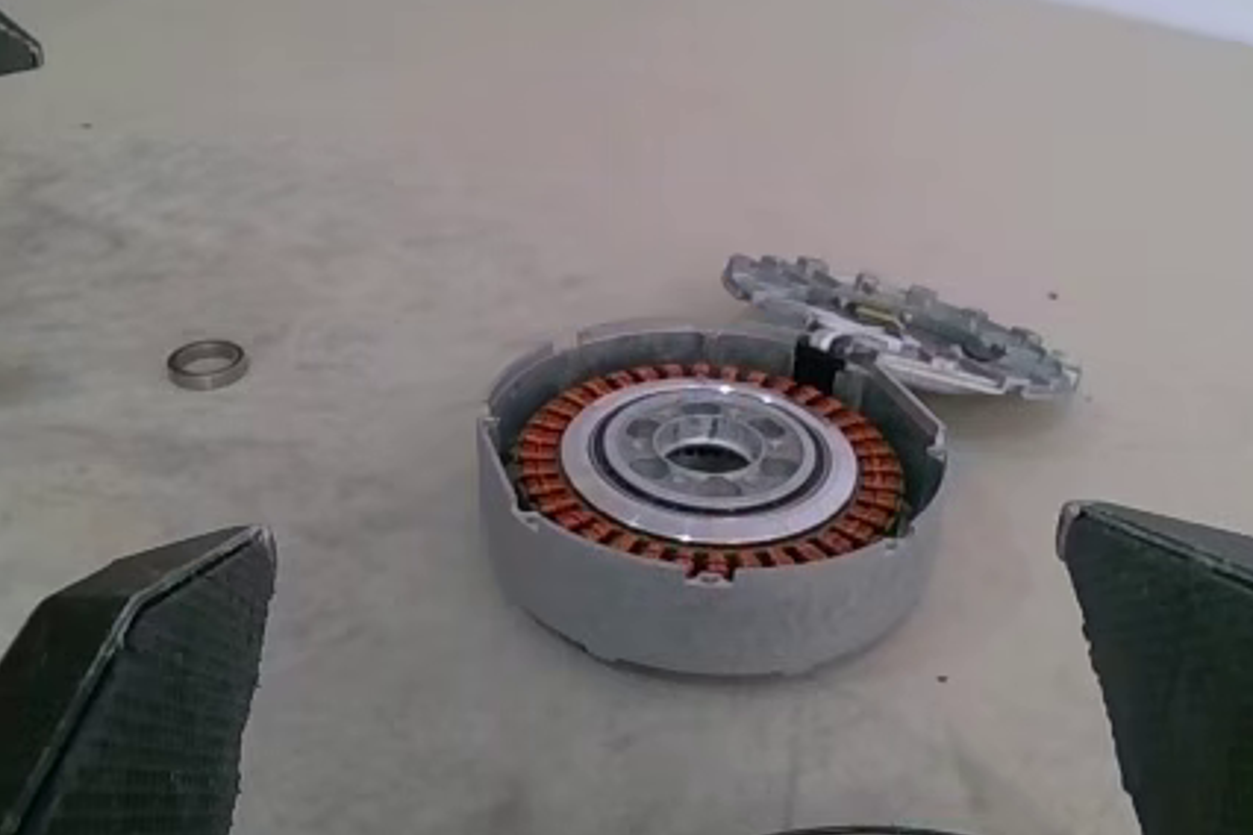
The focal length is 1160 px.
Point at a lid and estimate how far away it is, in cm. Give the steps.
Location: (945, 348)
Endpoints: (732, 260), (1061, 396)
Apparent span = √((1061 - 732)² + (396 - 260)²) = 356 px
Actual span ≈ 9.2 cm
Distance = focal length × actual span / apparent span = 1160 × 9.2 / 356 = 30.0 cm
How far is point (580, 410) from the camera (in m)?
0.24
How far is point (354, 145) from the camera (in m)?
0.44
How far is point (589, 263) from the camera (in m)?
0.35
